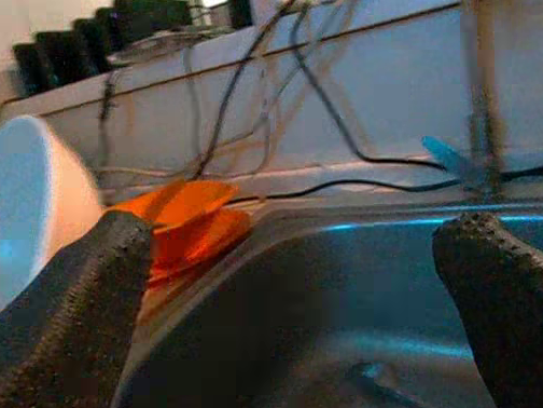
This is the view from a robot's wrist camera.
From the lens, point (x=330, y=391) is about 0.50 m away.
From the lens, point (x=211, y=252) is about 0.50 m away.
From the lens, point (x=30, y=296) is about 0.07 m away.
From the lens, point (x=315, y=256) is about 0.52 m away.
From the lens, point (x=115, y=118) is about 0.75 m away.
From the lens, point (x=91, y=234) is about 0.08 m away.
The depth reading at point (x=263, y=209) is 0.61 m.
